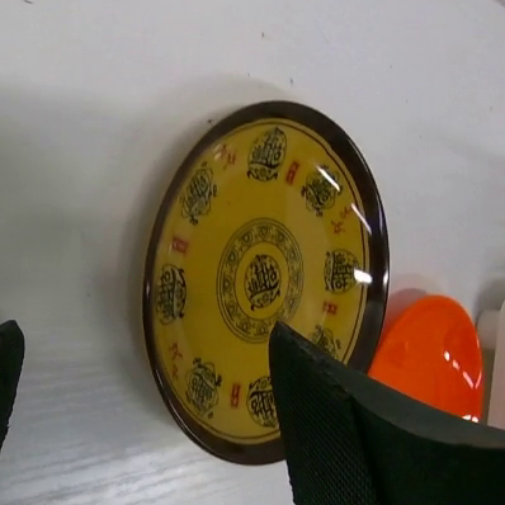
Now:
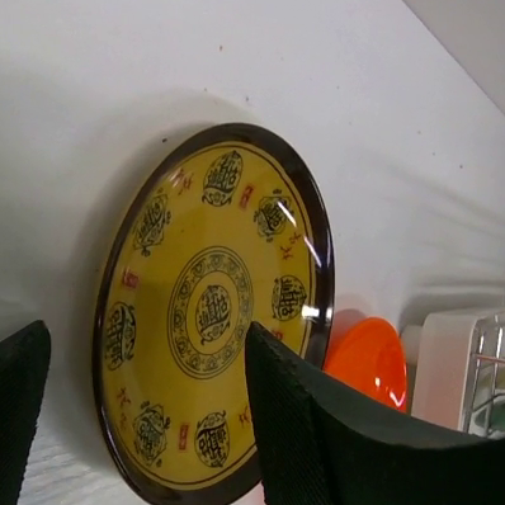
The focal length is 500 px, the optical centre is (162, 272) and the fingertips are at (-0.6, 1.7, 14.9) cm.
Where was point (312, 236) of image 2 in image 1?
[363, 209]
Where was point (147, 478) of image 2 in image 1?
[200, 427]
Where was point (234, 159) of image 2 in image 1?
[277, 136]
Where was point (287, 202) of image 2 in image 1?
[335, 177]
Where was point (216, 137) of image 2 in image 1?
[254, 115]
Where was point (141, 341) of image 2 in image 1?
[191, 302]
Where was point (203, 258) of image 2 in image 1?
[250, 228]
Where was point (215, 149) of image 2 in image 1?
[255, 126]
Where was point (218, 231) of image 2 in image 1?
[265, 204]
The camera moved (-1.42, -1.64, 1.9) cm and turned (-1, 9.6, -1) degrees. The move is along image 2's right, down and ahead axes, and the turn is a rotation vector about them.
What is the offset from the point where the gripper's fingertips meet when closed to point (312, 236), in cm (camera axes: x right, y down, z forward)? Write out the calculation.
Match in image 1: (363, 209)
Lens distortion: small
Without the rotation = (363, 209) rotated by (1, -9.6, 1) degrees = (272, 206)
Parallax in x = 272 - 312 = -40 px
Pixels from centre = 272 - 162 = 110 px
Depth = (focal length × move right - pixels from centre × move ahead) / parallax = (500 × (-1.42) - 110 × 1.9) / (-40) = (-710 - 209) / (-40) = -919 / (-40) = 23.0 cm
Right of the camera = (x - centre x) × depth / focal length = (312 - 162) × 23.0 / 500 = 6.9 cm
Down from the camera = (y - centre y) × depth / focal length = (236 - 272) × 23.0 / 500 = -1.7 cm
From the fingertips = (right, down, depth) - fingertips = (6.9, -1.7, 23.0) - (-0.6, 1.7, 14.9) = (7.5, -3.4, 8.1) cm
Would closing now pinch that exact spot? no
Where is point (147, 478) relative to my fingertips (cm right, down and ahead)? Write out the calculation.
Match in image 1: (200, 427)
Lens distortion: small
Without the rotation = (200, 427) rotated by (1, -9.6, 1) degrees = (113, 418)
Parallax in y = 418 - 478 = -60 px
Pixels from centre = 418 - 272 = 146 px
Depth = (focal length × move down - pixels from centre × move ahead) / parallax = (500 × (-1.64) - 146 × 1.9) / (-60) = (-820 - 277.4) / (-60) = -1097.4 / (-60) = 18.3 cm
Right of the camera = (x - centre x) × depth / focal length = (147 - 162) × 18.3 / 500 = -0.5 cm
Down from the camera = (y - centre y) × depth / focal length = (478 - 272) × 18.3 / 500 = 7.5 cm
From the fingertips = (right, down, depth) - fingertips = (-0.5, 7.5, 18.3) - (-0.6, 1.7, 14.9) = (0.1, 5.8, 3.4) cm
Would closing now pinch that exact spot? no
